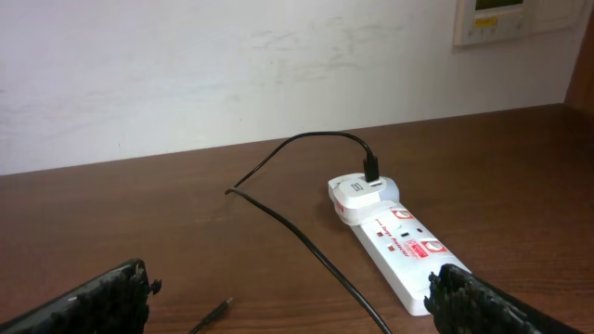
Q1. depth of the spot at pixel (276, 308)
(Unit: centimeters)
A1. 28.2cm

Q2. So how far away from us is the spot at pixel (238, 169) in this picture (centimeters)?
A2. 53.5cm

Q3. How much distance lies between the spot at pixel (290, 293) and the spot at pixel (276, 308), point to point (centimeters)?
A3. 2.0cm

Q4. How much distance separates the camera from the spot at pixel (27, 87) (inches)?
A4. 22.3in

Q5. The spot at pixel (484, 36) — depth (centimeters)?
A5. 53.0cm

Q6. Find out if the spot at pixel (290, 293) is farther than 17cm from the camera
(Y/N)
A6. Y

